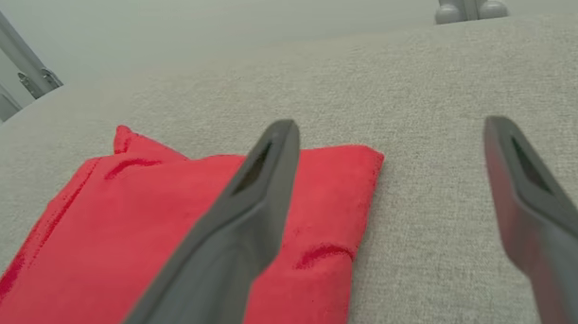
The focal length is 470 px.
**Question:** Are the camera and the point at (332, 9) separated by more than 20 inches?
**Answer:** Yep.

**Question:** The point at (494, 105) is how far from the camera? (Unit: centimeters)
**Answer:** That's 27.1 centimeters.

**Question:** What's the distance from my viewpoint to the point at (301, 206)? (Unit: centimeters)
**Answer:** Estimated at 23.6 centimeters.

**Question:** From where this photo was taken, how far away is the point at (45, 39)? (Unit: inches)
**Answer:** Close to 45.3 inches.

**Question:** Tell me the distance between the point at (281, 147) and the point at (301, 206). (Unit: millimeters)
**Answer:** Somewhere around 141 millimeters.

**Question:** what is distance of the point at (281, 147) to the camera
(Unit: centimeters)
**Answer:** Maybe 9.8 centimeters.

